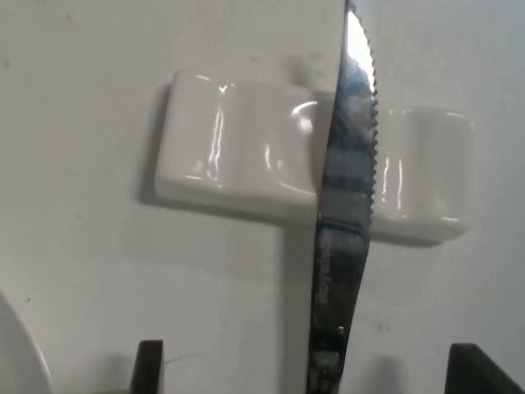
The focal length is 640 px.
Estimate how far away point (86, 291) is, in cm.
22.1
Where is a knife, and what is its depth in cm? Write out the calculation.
Location: (346, 197)
Edges: (317, 229), (369, 234)
Apparent size = sqrt((369 - 317)**2 + (234 - 229)**2) = 52 px
Physical size ~ 1.7 cm
Distance = focal length * physical size / apparent size = 640 * 1.7 / 52 = 20.9 cm
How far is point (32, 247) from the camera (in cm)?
22.1
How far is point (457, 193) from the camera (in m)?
0.213
